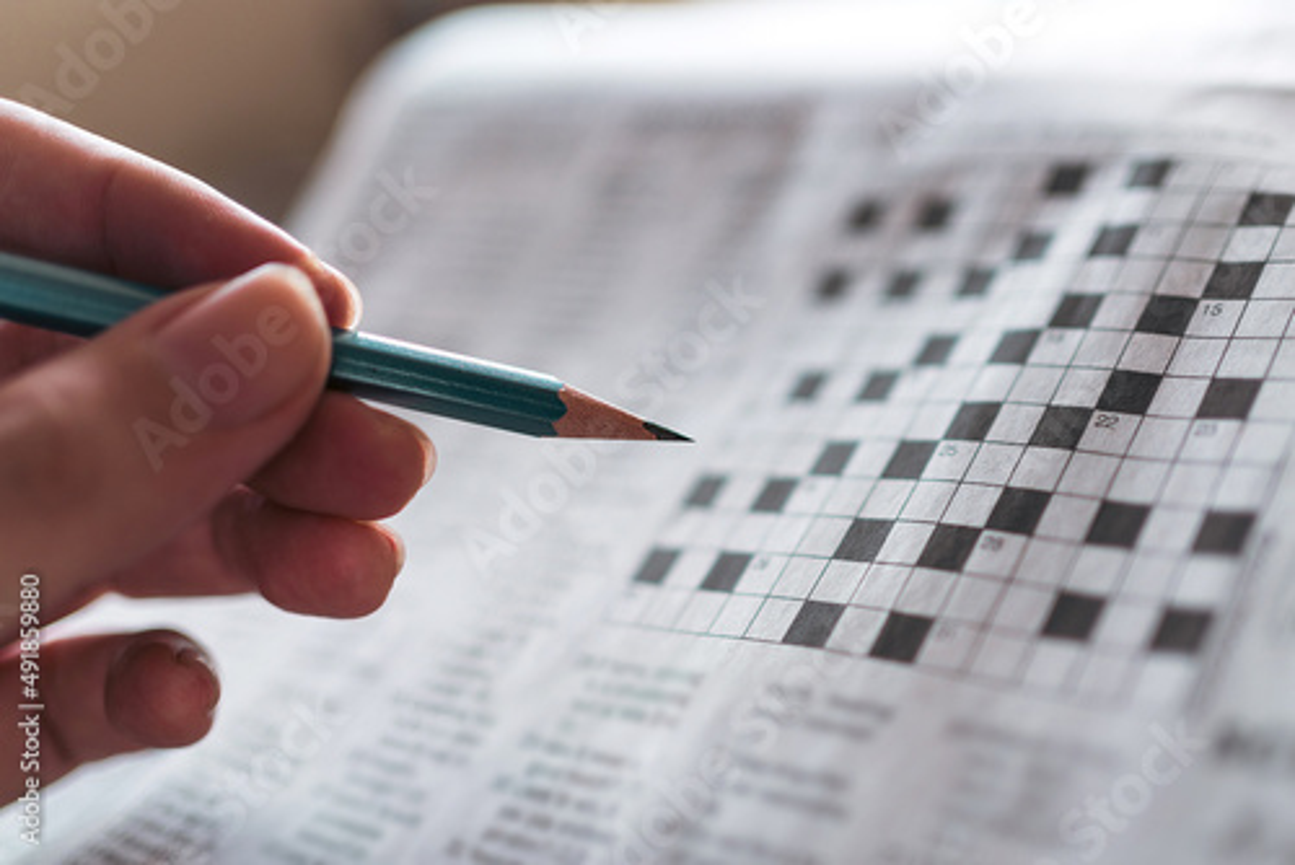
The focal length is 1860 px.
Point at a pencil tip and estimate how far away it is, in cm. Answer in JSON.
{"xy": [604, 420], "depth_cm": 28.3}
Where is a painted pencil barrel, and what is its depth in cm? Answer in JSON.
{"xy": [446, 384], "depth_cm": 28.1}
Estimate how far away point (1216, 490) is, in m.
0.263
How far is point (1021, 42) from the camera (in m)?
0.382
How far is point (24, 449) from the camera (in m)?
0.246
